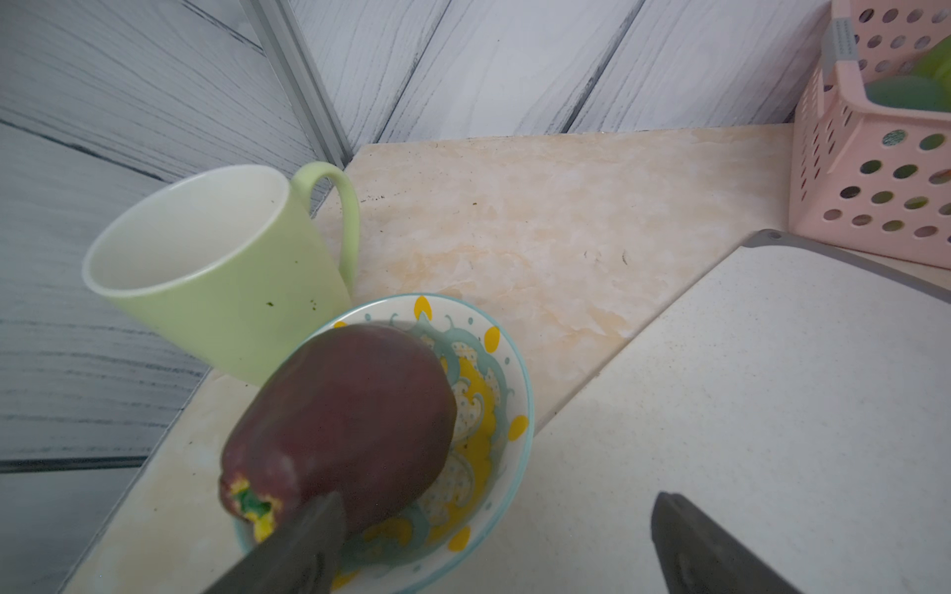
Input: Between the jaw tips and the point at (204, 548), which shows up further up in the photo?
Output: The jaw tips.
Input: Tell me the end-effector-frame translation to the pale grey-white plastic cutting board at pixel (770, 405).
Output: Right 0.141 meters, down 0.026 meters and forward 0.062 meters.
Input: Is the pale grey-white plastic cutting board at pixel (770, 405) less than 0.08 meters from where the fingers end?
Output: No.
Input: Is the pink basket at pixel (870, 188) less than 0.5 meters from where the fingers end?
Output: Yes.
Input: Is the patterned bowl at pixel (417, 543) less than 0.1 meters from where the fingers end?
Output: Yes.
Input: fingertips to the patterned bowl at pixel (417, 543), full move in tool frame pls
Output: Left 0.024 meters, down 0.045 meters and forward 0.013 meters.
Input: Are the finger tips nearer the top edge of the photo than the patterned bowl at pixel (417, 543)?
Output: Yes.
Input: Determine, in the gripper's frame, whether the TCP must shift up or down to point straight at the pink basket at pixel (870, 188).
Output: Up.
